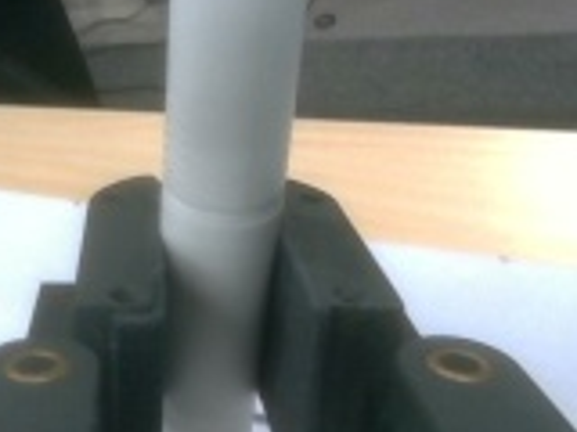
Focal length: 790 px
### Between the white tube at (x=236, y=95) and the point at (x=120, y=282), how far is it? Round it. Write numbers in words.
One inch.

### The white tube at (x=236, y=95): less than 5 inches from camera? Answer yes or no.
Yes.

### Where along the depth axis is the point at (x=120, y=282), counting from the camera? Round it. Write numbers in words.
Three inches.

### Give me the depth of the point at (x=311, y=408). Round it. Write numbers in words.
Three inches.

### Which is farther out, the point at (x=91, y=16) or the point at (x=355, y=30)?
The point at (x=91, y=16).

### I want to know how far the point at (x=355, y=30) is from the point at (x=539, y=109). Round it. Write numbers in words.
Nineteen inches.

